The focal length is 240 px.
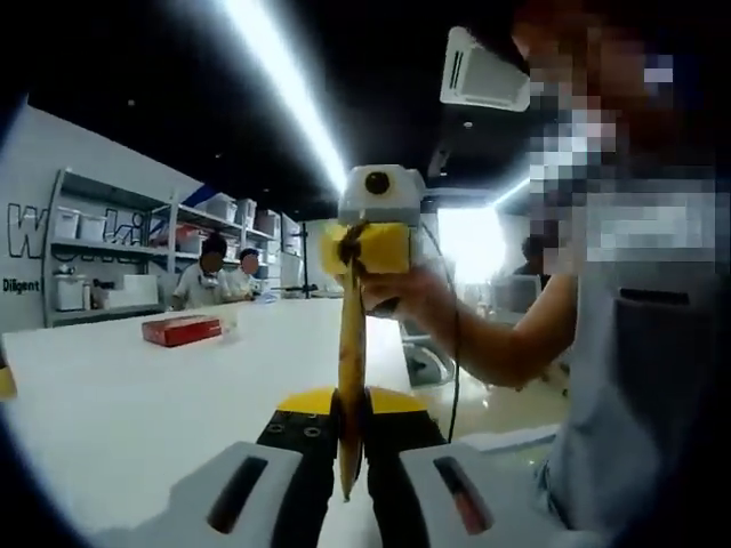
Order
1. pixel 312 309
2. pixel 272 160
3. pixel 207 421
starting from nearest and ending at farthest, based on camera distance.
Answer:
pixel 207 421, pixel 312 309, pixel 272 160

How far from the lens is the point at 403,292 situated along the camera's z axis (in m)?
0.230

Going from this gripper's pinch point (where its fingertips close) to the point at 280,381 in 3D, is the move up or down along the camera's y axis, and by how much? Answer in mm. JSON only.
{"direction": "down", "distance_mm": 120}

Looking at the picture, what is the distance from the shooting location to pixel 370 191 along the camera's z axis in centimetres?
21.0

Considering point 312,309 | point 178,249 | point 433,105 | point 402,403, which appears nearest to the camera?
point 402,403

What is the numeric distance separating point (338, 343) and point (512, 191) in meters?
4.468

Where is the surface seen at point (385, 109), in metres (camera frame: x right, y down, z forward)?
(0.286, -1.873, 2.216)

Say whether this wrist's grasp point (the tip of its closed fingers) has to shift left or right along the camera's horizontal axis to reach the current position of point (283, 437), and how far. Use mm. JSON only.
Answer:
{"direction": "left", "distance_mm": 23}

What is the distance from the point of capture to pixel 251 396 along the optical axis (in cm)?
29.0

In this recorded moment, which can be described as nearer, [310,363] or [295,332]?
[310,363]

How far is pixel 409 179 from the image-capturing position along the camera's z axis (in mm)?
208

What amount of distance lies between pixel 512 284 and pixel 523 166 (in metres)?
2.863

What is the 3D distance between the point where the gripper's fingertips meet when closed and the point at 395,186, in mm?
160

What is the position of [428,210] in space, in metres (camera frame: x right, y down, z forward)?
(1.426, -1.370, 4.731)

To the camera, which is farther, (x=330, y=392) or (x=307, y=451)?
(x=330, y=392)

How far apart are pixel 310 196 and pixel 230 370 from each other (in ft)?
15.696

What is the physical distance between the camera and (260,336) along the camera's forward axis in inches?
26.19

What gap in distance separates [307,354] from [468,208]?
487.6 centimetres

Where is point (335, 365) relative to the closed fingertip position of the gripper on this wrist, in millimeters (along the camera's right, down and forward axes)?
(-44, 118, 312)

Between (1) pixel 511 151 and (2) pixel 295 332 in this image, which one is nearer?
(2) pixel 295 332

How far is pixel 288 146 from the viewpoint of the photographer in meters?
2.942

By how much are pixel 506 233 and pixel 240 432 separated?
5.107 metres

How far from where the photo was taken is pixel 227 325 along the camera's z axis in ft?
1.869

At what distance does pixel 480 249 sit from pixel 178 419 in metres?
4.930

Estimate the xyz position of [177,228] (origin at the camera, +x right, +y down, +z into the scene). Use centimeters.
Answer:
(-247.0, -65.1, 254.7)

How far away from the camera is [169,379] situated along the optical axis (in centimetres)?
29.2

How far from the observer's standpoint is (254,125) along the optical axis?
2340mm
